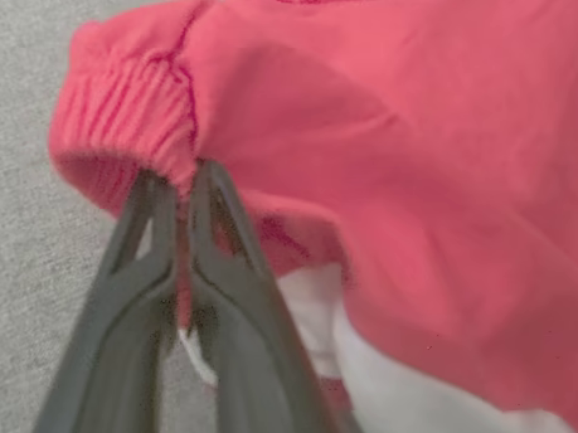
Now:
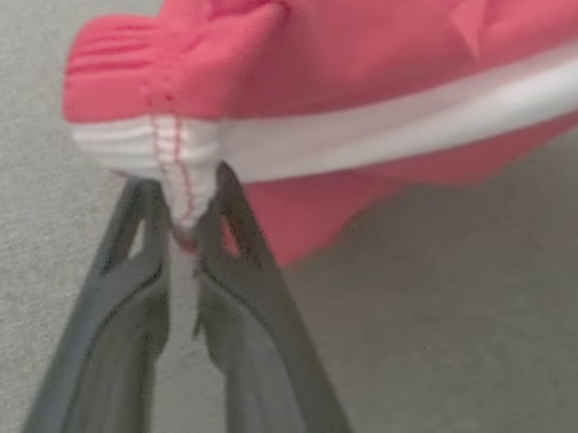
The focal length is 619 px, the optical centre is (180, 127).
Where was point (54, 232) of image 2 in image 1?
[107, 242]
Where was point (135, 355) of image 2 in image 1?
on the gripper
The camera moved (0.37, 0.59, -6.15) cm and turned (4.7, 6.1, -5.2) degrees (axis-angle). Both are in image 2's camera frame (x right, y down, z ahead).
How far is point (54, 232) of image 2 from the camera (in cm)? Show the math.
In image 1: (107, 242)
Lens distortion: small
Without the rotation = (107, 242) rotated by (-4.7, -6.1, 5.2) degrees = (24, 288)
Parallax in y = 288 − 232 = 56 px
Pixels from centre = 288 − 127 = 161 px
Depth = (focal length × move down − pixels from centre × move ahead) ÷ parallax = (619 × 0.59 − 161 × (-6.15)) ÷ 56 = (365.21 − (-990.15)) ÷ 56 = 1355.36 ÷ 56 = 24.2 cm
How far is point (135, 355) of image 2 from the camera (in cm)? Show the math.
In image 1: it moves with the camera, so can't triangulate
Depth ≈ 7.0 cm
